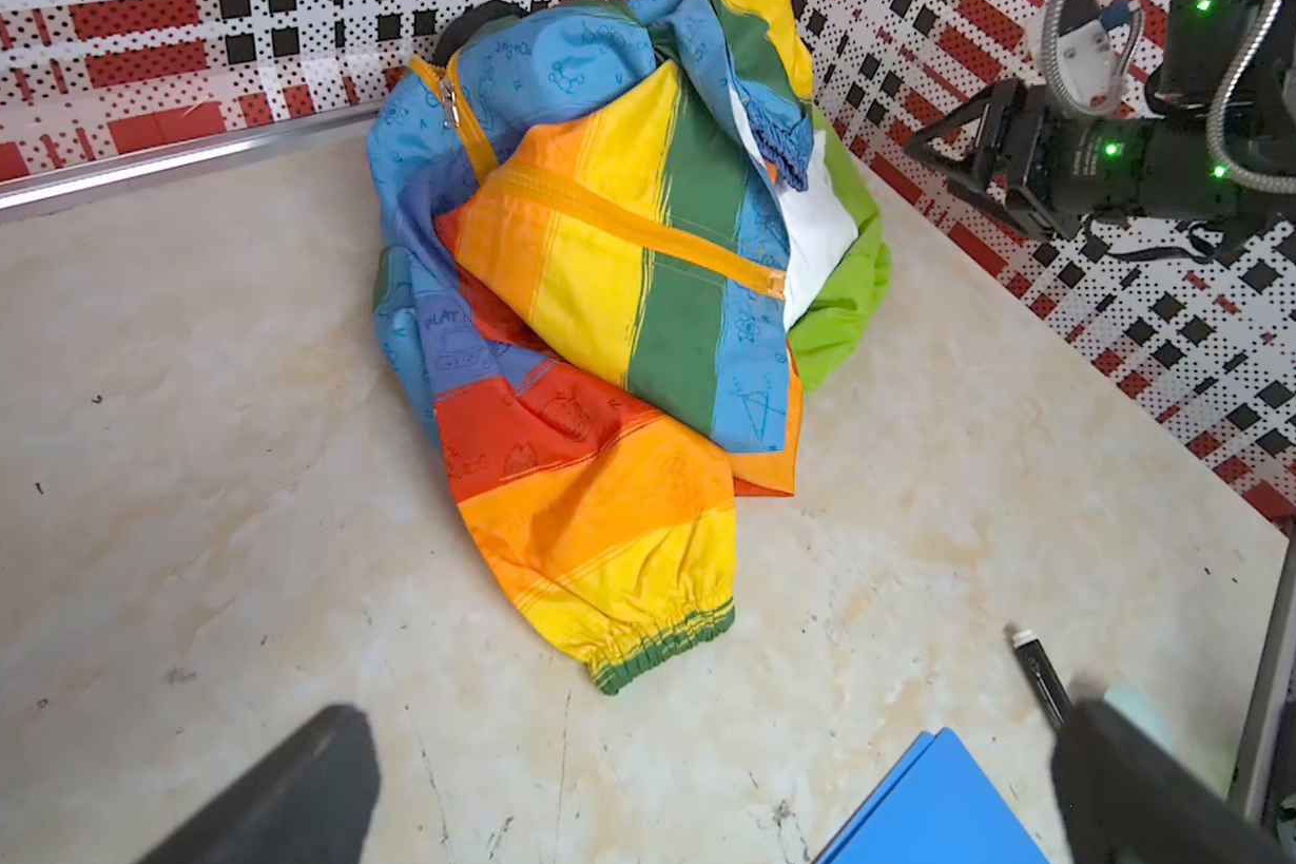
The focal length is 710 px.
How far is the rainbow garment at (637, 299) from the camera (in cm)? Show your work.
Actual size ≈ 31.4 cm
Edges: (523, 18), (733, 534)
Apparent size = √((733 - 523)² + (534 - 18)²) = 557 px
Depth = focal length × actual size / apparent size = 710 × 31.4 / 557 = 40.0 cm
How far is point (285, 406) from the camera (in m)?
0.391
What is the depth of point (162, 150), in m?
0.482
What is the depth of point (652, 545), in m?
0.380
